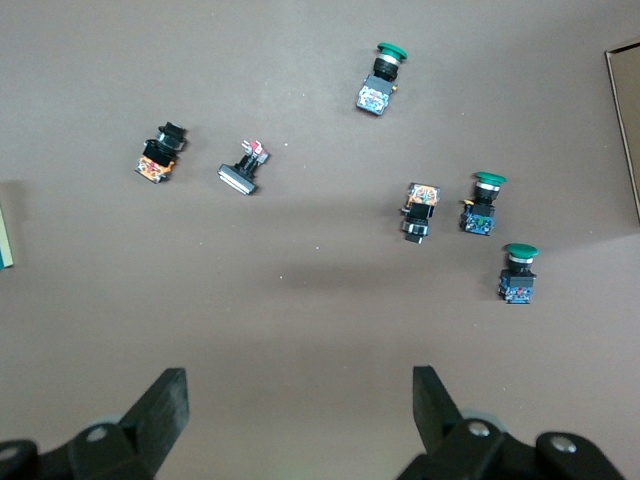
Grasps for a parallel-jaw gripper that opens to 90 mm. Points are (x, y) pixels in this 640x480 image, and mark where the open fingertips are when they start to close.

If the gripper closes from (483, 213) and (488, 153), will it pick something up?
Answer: No

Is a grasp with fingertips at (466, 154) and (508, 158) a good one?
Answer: No

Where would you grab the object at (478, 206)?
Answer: [[456, 199], [497, 205]]

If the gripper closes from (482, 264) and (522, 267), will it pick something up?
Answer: No

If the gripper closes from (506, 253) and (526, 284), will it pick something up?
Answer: No

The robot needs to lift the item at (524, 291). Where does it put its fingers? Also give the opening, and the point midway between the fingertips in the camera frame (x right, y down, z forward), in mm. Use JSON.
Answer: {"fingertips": [[496, 267], [536, 270]], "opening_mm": 56, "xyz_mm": [270, 38, 535]}

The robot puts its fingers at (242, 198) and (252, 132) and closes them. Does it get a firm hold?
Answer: Yes

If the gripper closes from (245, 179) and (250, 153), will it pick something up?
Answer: No

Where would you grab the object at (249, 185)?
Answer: [[214, 159], [269, 186]]

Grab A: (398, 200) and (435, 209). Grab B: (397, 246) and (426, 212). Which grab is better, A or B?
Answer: A

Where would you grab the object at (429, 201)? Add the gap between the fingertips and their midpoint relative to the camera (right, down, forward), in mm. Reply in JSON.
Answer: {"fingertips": [[394, 206], [435, 216]], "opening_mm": 58, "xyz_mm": [124, -40, 520]}

